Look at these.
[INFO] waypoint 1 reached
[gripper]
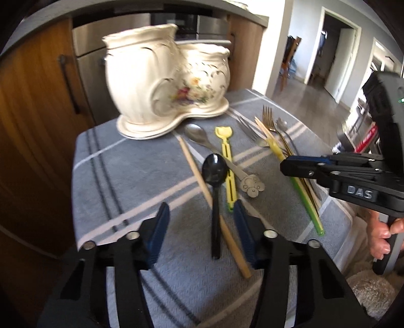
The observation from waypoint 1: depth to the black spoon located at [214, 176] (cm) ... 17.1
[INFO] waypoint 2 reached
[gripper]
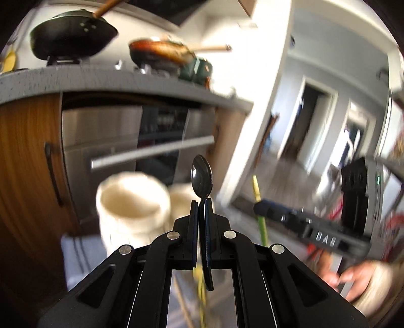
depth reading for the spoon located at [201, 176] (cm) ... 14.6
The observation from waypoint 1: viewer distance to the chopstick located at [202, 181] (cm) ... 17.4
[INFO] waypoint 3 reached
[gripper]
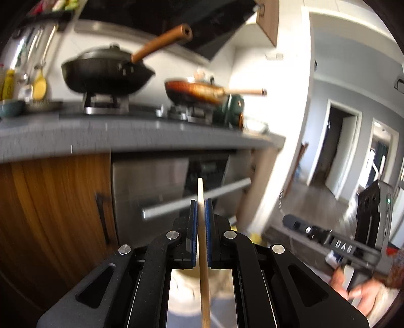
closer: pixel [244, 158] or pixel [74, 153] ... pixel [74, 153]
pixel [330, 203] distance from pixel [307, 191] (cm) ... 58.9
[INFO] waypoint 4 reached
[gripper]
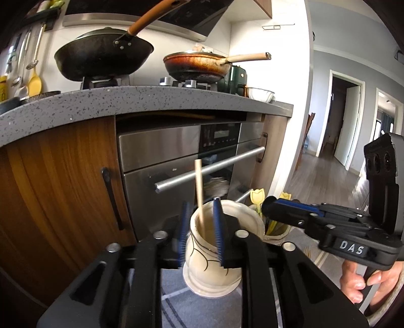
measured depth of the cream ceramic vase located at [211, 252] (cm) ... 13.6
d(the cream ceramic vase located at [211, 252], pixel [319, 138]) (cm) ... 368.7
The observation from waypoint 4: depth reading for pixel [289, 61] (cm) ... 74.7
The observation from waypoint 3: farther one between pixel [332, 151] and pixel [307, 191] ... pixel [332, 151]
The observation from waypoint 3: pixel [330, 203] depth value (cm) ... 219.6
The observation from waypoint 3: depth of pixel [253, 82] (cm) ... 105.1
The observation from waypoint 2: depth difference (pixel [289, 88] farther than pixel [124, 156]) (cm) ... 244.3
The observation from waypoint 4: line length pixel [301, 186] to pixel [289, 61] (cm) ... 140.2
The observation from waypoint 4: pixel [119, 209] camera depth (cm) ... 28.7
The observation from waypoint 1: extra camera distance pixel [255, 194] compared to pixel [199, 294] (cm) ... 6.5
